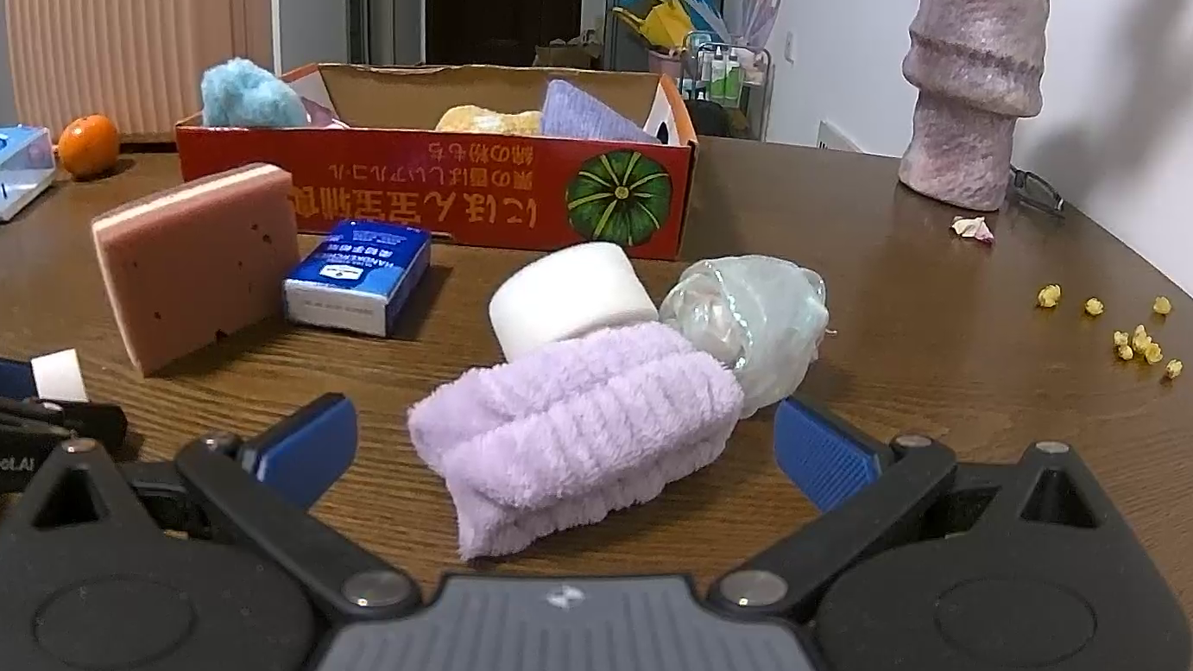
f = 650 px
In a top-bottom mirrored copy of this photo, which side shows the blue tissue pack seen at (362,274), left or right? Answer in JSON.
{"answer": "left"}

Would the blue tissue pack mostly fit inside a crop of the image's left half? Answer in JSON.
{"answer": "yes"}

